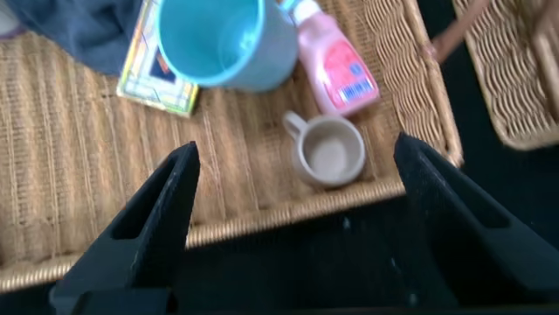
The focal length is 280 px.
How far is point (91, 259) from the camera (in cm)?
6.8
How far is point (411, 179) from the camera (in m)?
0.11
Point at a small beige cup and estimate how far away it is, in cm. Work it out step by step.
Pixel: (328, 150)
Endpoints: (319, 185), (326, 115)
Span in the image = √((326 − 319)² + (185 − 115)²) = 70 px
Real span ≈ 5.6 cm
Distance = focal length × real span / span in the image = 280 × 5.6 / 70 = 22.4 cm
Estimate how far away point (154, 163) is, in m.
0.26
